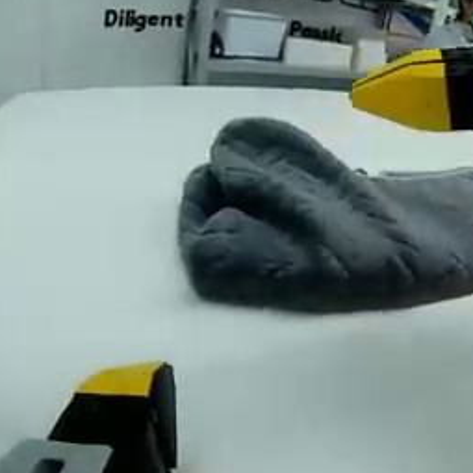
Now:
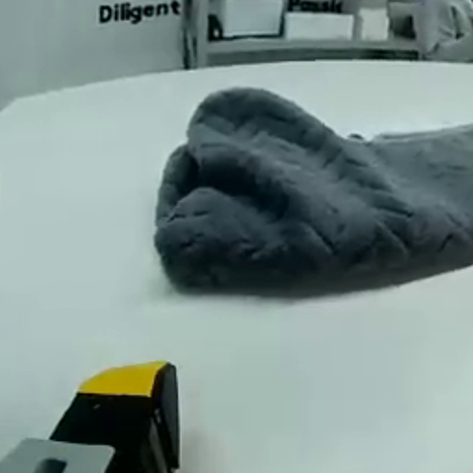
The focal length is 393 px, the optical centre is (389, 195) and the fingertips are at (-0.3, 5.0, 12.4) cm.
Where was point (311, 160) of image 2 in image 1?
[327, 191]
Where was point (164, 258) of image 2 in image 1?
[192, 270]
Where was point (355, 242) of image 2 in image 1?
[368, 268]
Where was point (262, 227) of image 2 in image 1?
[285, 249]
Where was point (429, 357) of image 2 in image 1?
[432, 373]
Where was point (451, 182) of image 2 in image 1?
[450, 220]
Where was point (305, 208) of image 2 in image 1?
[323, 235]
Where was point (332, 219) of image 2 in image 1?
[348, 247]
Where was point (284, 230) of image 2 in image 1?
[306, 254]
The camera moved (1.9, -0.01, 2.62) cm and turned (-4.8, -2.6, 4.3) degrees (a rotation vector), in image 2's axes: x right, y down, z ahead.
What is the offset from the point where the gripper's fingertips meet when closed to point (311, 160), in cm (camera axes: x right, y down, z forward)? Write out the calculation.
Same point in image 1: (327, 191)
Lens distortion: small
Without the rotation = (327, 191) rotated by (4.8, 2.6, -4.3) degrees = (344, 162)
Disparity in x = 344 - 311 = 33 px
Pixels from centre = 344 - 389 = -45 px
Depth = (focal length * move right - pixels from centre * move ahead) / disparity = (393 * 1.9 - (-45) * 2.62) / 33 = (746.7 - (-117.9)) / 33 = 864.6 / 33 = 26.2 cm
Right of the camera = (x - centre x) * depth / focal length = (311 - 389) * 26.2 / 393 = -5.2 cm
Down from the camera = (y - centre y) * depth / focal length = (160 - 195) * 26.2 / 393 = -2.3 cm
Offset = (right, down, depth) - fingertips = (-5.2, -2.3, 26.2) - (-0.3, 5.0, 12.4) = (-4.9, -7.3, 13.8) cm
Between the fingers? no
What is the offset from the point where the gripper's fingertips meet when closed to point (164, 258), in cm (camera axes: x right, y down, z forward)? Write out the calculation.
Same point in image 1: (192, 270)
Lens distortion: too large to triangulate
Estimated depth: about 17.8 cm
Right of the camera: about -11.7 cm
Down from the camera: about 3.3 cm
Offset = (right, down, depth) - fingertips = (-11.7, 3.3, 17.8) - (-0.3, 5.0, 12.4) = (-11.4, -1.7, 5.4) cm
Between the fingers? no
